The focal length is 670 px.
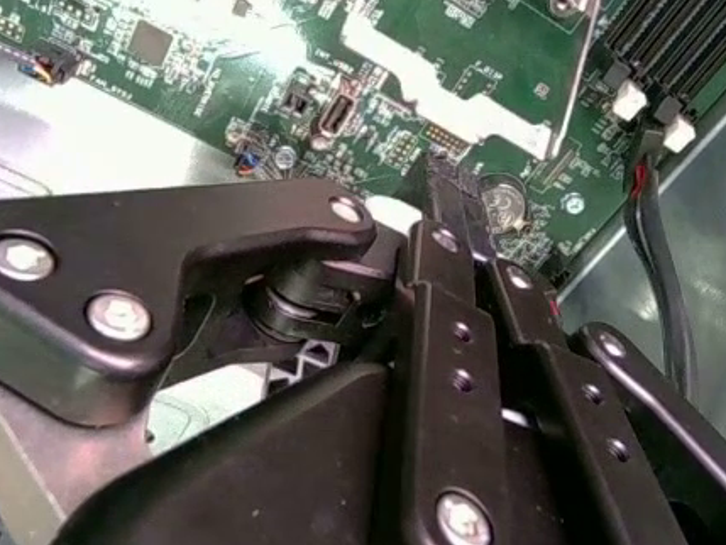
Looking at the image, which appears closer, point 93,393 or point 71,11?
point 93,393

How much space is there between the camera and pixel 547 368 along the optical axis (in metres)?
0.100

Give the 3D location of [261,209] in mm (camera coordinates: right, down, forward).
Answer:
(-16, -10, 105)

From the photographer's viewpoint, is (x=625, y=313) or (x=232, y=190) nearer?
(x=232, y=190)

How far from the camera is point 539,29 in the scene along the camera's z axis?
0.198m

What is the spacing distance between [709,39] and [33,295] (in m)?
0.201

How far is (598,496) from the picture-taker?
0.255ft

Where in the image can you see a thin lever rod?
[579, 71]

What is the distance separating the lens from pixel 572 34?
19.9 cm

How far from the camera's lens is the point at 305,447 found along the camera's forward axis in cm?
7.3

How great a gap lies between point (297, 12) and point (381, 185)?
63mm

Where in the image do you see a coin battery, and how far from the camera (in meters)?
(501, 205), 0.227 meters

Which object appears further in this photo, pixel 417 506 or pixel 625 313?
pixel 625 313

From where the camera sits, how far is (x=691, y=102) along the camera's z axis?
20.6 cm

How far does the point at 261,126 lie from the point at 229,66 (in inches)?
0.83

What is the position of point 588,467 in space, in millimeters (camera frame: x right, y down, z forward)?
(28, 24, 82)

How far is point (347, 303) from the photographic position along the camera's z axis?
11.5 centimetres

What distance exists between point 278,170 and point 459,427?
162 millimetres

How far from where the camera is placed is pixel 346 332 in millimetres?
116
